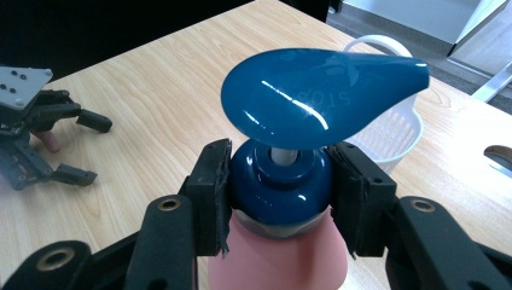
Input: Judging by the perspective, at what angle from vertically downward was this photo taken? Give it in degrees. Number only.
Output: 38
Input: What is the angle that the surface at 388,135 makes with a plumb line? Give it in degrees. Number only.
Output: 3
